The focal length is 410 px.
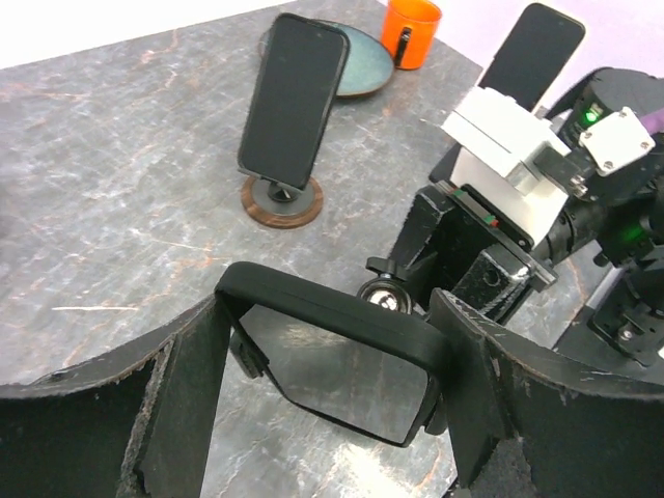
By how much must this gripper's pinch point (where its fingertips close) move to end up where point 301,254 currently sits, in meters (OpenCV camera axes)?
(-0.037, -0.015, 0.282)

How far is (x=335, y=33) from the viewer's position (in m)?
0.36

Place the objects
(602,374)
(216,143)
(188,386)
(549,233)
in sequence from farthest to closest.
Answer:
(216,143) > (549,233) > (188,386) > (602,374)

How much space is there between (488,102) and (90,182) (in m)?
0.43

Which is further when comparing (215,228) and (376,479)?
(215,228)

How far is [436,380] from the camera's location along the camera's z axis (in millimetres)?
117

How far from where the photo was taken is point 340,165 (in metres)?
0.52

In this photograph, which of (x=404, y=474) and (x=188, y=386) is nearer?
(x=188, y=386)

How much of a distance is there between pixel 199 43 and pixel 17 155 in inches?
12.56

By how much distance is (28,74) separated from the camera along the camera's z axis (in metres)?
0.52

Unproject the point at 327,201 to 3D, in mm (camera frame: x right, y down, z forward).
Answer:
(-12, -58, 481)

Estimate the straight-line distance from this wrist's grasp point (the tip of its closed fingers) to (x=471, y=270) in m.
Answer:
0.09

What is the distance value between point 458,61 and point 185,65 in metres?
0.47

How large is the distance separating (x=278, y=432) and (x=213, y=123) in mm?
387

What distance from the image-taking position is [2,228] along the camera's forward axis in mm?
388

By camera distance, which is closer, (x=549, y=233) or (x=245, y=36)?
(x=549, y=233)

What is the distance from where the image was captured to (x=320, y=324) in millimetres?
113

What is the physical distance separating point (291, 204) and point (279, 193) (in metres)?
0.02

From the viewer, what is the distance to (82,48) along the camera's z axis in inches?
22.60

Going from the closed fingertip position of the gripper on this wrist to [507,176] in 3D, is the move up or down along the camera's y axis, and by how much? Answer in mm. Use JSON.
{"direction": "up", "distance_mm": 48}

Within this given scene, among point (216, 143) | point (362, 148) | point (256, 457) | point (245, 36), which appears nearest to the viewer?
point (256, 457)

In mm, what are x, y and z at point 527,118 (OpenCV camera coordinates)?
(77, -54, 163)

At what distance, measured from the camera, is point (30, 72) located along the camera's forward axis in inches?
20.61

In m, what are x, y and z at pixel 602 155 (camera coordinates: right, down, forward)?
(0.101, -0.037, 0.154)

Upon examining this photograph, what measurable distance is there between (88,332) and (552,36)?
540mm

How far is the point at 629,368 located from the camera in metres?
0.41

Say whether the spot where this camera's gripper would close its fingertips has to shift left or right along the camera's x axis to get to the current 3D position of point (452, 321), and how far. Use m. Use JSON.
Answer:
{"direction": "right", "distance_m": 0.036}
